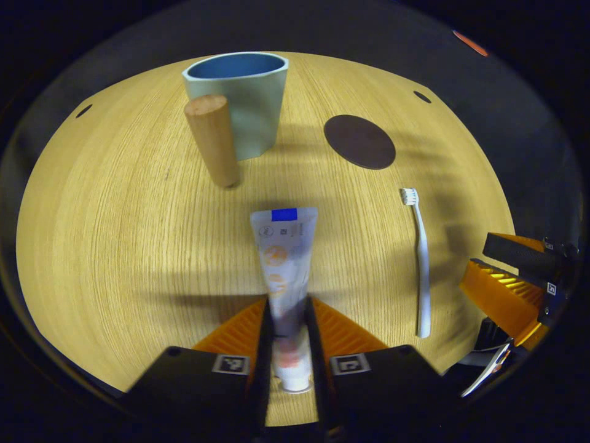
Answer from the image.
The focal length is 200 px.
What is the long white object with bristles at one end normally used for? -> It is normally used for cleaning teeth.
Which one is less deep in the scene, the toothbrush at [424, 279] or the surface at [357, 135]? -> toothbrush at [424, 279]
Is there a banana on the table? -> No, there isn't.
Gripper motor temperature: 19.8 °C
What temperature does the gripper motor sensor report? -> The gripper motor sensor reports 19.8 °C.
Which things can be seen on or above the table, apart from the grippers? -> A tube, a toothbrush, a cup and a wooden peg
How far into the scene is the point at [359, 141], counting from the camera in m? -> 0.198
